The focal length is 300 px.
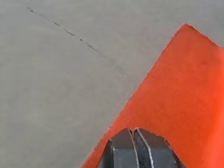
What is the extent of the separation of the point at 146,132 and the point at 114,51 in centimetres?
4.8

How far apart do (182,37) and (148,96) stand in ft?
0.170

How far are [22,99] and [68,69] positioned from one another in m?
0.023

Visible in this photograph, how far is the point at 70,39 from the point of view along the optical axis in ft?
0.418

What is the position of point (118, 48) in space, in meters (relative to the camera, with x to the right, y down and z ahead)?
(0.003, -0.015, 0.136)

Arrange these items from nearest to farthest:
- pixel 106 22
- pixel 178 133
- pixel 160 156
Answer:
pixel 160 156 < pixel 178 133 < pixel 106 22

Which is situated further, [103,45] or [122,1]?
[122,1]

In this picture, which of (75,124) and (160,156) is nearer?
(160,156)

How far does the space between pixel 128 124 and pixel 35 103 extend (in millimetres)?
34

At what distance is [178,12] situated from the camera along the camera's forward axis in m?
0.178

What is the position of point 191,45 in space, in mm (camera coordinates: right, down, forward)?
(40, -19, 159)

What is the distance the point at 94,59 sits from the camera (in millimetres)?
126

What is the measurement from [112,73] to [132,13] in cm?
4.7

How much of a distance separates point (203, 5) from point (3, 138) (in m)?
0.156

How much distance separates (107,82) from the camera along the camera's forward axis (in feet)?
0.395

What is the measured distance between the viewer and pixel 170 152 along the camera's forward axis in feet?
0.243

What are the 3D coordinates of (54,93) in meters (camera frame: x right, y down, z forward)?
(-0.020, 0.003, 0.106)

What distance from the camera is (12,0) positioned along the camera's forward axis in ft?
0.418

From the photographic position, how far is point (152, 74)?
0.134 metres

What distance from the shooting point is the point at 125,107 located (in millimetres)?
116

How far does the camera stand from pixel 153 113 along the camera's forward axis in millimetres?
119

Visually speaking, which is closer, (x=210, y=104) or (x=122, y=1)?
(x=210, y=104)

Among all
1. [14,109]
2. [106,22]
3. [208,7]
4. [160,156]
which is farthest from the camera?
[208,7]
